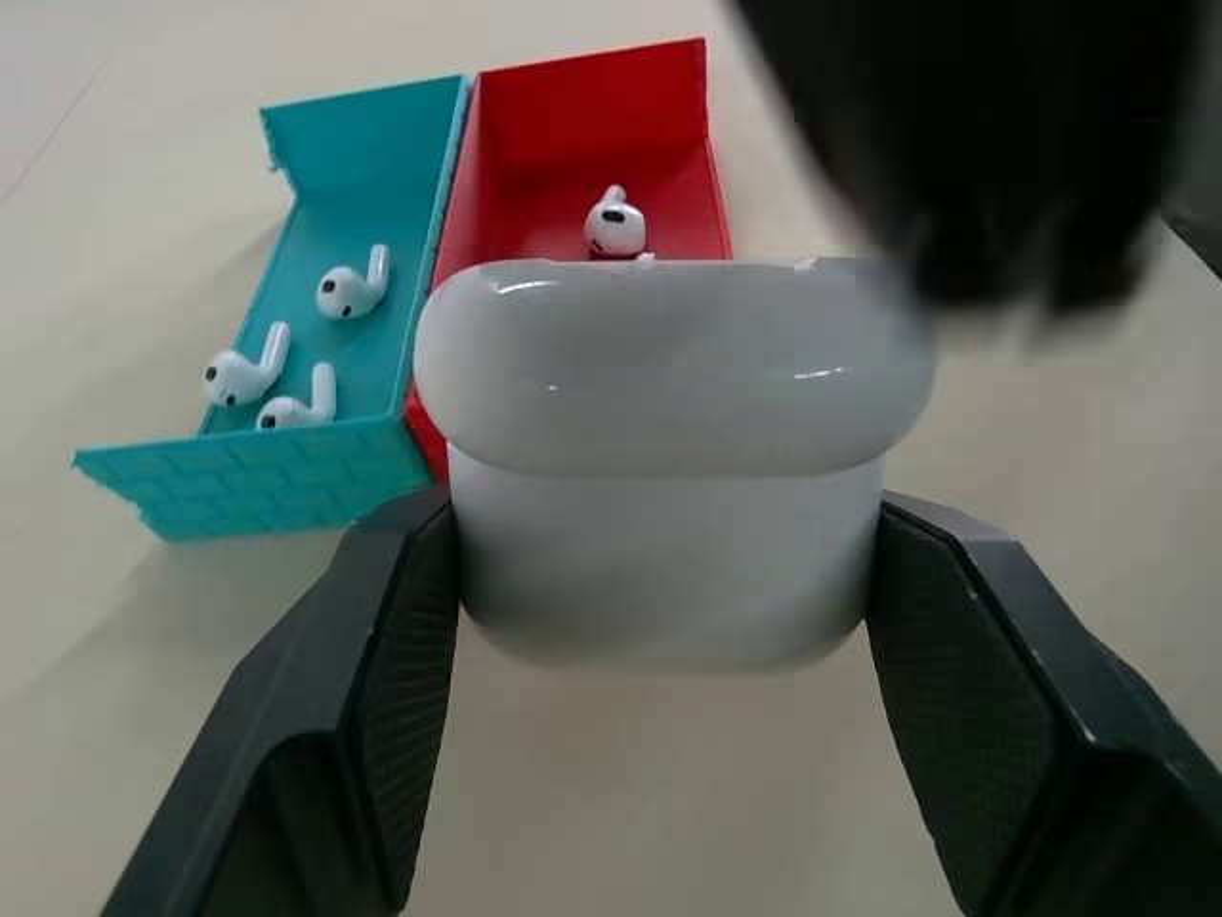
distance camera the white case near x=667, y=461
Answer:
Close to 7.7 cm.
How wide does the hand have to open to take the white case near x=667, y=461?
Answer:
About 4.9 cm, judging by the image.
